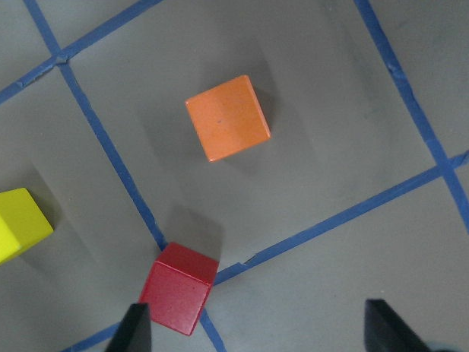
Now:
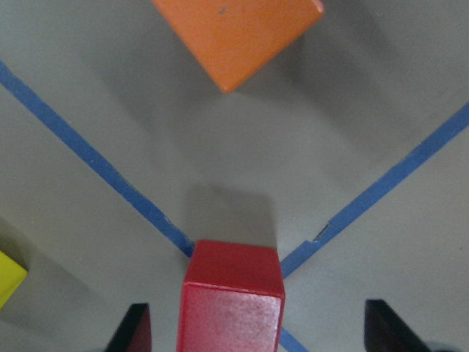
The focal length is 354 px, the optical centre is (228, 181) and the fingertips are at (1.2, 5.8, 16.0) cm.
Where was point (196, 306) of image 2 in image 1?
[157, 277]
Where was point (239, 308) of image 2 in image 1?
[183, 285]
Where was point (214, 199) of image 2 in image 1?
[188, 218]
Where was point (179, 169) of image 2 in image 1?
[172, 194]
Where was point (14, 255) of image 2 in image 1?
[49, 217]
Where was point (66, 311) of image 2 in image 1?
[69, 264]
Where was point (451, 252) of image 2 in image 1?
[328, 296]
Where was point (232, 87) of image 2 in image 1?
[215, 160]
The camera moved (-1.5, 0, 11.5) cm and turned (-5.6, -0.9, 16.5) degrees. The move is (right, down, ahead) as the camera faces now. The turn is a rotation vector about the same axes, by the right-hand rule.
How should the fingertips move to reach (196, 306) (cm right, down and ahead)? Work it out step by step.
In image 1: (157, 277)
Lens distortion: small
Corrected for the turn = (157, 277) rotated by (5.6, 0.9, -16.5) degrees = (189, 256)
Disparity in y = 256 − 306 = -50 px
Pixels from centre = 256 − 181 = 75 px
Depth = (focal length × move down − pixels from centre × move ahead) ÷ disparity = (354 × 0 − 75 × 11.5) ÷ (-50) = (0 − 862.5) ÷ (-50) = -862.5 ÷ (-50) = 17.2 cm
Right of the camera = (x − centre x) × depth ÷ focal length = (196 − 228) × 17.2 ÷ 354 = -1.6 cm
Down from the camera = (y − centre y) × depth ÷ focal length = (306 − 181) × 17.2 ÷ 354 = 6.1 cm
Offset = (right, down, depth) − fingertips = (-1.6, 6.1, 17.2) − (1.2, 5.8, 16.0) = (-2.8, 0.3, 1.2) cm
If I closed now, would that point be between the fingertips? maybe
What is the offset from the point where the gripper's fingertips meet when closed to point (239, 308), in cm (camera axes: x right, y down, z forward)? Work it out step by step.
In image 1: (183, 285)
Lens distortion: small
Corrected for the turn = (183, 285) rotated by (5.6, 0.9, -16.5) degrees = (215, 256)
Disparity in y = 256 − 308 = -52 px
Pixels from centre = 256 − 181 = 75 px
Depth = (focal length × move down − pixels from centre × move ahead) ÷ disparity = (354 × 0 − 75 × 11.5) ÷ (-52) = (0 − 862.5) ÷ (-52) = -862.5 ÷ (-52) = 16.6 cm
Right of the camera = (x − centre x) × depth ÷ focal length = (239 − 228) × 16.6 ÷ 354 = 0.5 cm
Down from the camera = (y − centre y) × depth ÷ focal length = (308 − 181) × 16.6 ÷ 354 = 6.0 cm
Offset = (right, down, depth) − fingertips = (0.5, 6.0, 16.6) − (1.2, 5.8, 16.0) = (-0.7, 0.2, 0.6) cm
If I closed now, would that point be between the fingertips? maybe
